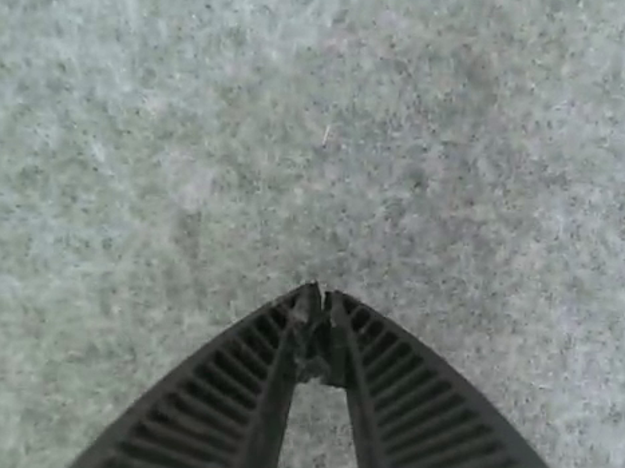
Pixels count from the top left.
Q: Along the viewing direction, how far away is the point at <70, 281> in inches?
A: 5.8
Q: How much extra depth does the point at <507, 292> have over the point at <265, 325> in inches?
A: 1.7
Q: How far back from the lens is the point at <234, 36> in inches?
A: 6.3
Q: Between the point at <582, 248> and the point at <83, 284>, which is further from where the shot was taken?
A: point at <582, 248>
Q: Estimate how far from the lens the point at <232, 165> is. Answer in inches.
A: 6.1
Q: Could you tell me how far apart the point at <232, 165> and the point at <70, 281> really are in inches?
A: 1.8
